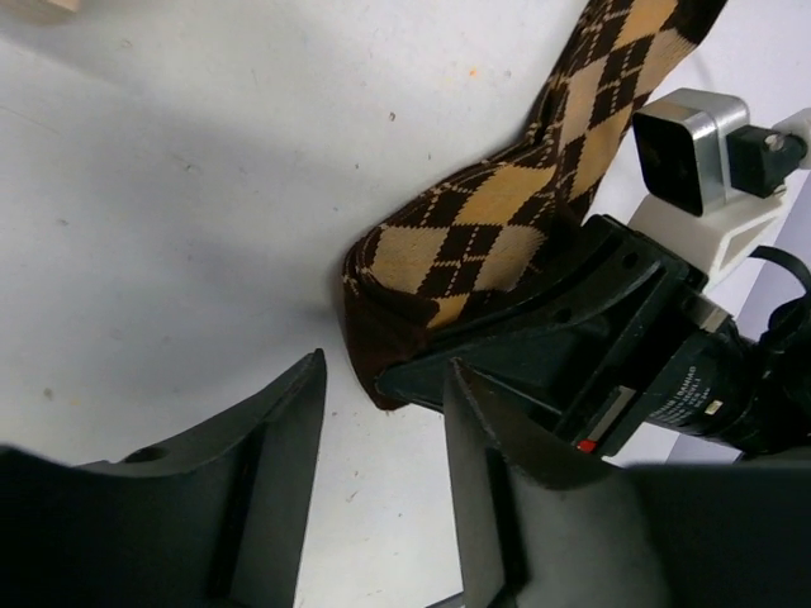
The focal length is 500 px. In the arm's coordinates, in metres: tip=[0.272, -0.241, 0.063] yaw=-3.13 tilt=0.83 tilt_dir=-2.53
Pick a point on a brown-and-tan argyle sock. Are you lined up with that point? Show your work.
Brown-and-tan argyle sock: at (479, 233)
Where the gripper would land if it went straight down: (292, 306)
Gap right in the picture ≈ 0.086 m
Gap up in the picture ≈ 0.015 m
Picture right, in the arm's axes = (cos(yaw), sin(yaw)) = (cos(-3.13), sin(-3.13)) = (-1.000, -0.012)
Picture up, in the arm's axes = (-sin(yaw), cos(yaw)) = (0.012, -1.000)
Move = gap right × picture right + gap up × picture up = 0.086 × (-1.000, -0.012) + 0.015 × (0.012, -1.000) = (-0.086, -0.016) m
New position = tip + move = (0.272, -0.241) + (-0.086, -0.016) = (0.186, -0.257) m
Length of the move = √((-0.086)² + (-0.016)²) = 0.087 m
Lined up (within 0.02 m)? 0.087 ≥ 0.02, so no
